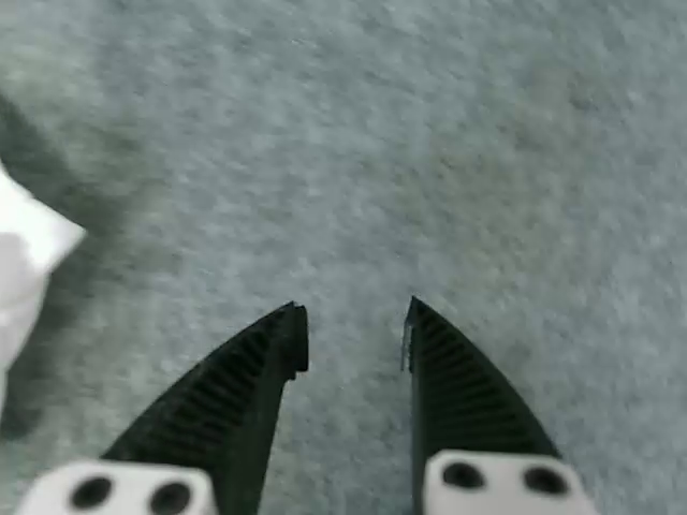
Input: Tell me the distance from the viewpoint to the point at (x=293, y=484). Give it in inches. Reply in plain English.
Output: The point at (x=293, y=484) sits 8.2 in from the camera.
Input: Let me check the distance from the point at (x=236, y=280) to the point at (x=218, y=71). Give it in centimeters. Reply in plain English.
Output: Measured in 3D, the distance from the point at (x=236, y=280) to the point at (x=218, y=71) is 8.1 cm.
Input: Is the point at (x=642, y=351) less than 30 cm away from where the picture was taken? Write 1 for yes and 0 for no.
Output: 1
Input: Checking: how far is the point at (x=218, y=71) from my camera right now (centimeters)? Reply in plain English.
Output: The point at (x=218, y=71) lies at roughly 18.5 cm from the camera.
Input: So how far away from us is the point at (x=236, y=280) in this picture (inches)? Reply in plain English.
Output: The point at (x=236, y=280) sits 7.6 in from the camera.
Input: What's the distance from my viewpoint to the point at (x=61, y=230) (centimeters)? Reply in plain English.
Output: From where the picture was taken, the point at (x=61, y=230) is about 18.1 cm away.
